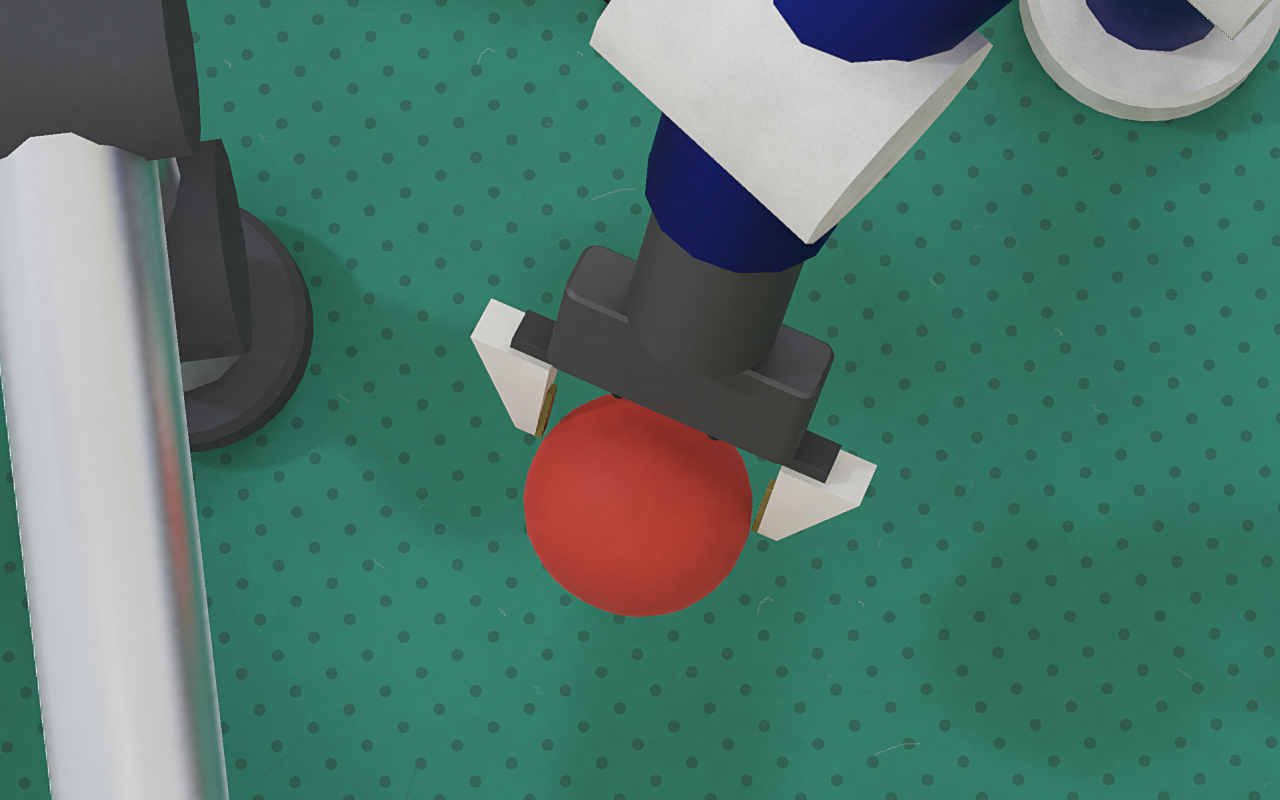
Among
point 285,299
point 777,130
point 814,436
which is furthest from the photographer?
point 285,299

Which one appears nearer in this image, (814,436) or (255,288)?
(814,436)

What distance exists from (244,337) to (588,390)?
21.3 centimetres

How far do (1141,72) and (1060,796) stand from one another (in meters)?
0.282

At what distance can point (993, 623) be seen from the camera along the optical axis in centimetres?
137.3

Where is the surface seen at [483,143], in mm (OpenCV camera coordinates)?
(-62, -102, 1396)

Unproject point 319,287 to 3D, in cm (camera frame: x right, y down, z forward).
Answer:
(-12.7, -4.4, 139.1)

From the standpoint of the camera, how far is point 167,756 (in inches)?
44.77

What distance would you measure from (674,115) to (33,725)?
1.626 feet

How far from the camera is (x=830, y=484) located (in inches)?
44.97

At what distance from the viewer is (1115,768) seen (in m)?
1.366

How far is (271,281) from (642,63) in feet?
1.311

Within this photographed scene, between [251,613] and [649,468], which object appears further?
[251,613]

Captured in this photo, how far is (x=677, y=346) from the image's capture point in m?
1.086

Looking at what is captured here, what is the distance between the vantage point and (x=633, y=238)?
139.1 centimetres

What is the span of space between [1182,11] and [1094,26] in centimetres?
7.4

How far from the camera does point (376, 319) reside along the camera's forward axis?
1389mm

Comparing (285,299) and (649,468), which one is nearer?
(649,468)

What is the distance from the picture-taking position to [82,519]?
1122 mm

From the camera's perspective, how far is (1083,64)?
1361 mm

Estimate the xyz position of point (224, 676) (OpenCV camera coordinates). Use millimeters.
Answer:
(-162, 108, 1375)

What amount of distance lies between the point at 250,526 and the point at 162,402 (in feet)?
0.835

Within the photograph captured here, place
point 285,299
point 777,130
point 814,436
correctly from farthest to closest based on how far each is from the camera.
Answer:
point 285,299 → point 814,436 → point 777,130
